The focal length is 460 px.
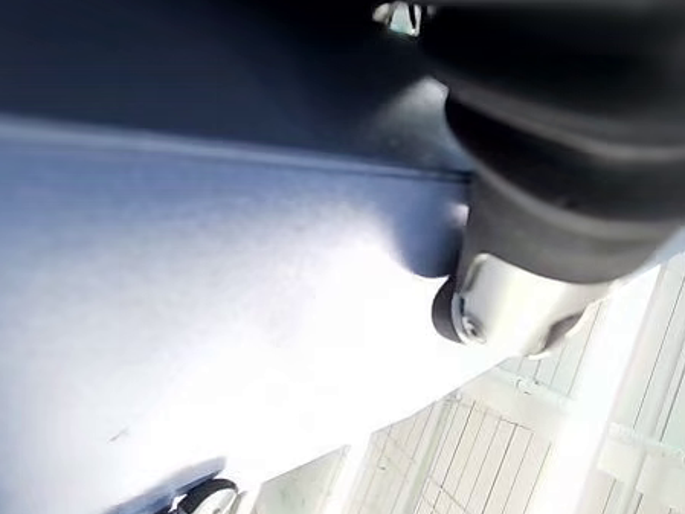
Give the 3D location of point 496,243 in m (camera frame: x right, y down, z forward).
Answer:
(0.024, -0.002, 0.073)

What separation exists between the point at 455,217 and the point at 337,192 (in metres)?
0.029

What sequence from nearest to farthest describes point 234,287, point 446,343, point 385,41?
1. point 234,287
2. point 385,41
3. point 446,343

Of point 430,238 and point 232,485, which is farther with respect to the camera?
point 232,485

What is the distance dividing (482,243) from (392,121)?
0.081ft

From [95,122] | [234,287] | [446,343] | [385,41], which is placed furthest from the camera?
[446,343]

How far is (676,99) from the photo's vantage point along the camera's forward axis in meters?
0.046

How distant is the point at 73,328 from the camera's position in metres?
0.063

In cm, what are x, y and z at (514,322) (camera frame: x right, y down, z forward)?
(3.0, 1.1, 8.2)

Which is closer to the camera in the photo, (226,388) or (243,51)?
(243,51)

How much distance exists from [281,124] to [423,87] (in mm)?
41

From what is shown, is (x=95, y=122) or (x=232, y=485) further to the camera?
(x=232, y=485)

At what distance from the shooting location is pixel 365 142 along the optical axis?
6.7 cm

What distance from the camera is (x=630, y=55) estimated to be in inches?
1.82

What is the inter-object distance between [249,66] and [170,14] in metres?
0.013

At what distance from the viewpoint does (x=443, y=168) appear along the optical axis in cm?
7.4

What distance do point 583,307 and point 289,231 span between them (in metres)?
0.052

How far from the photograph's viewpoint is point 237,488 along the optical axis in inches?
5.85

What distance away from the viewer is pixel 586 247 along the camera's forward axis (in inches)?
2.60

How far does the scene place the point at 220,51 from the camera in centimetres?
6.3

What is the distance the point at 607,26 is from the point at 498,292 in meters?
0.044

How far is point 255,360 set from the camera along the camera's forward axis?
9.2cm

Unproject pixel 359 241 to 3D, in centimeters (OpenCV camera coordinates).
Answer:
(0.3, -0.3, 7.6)
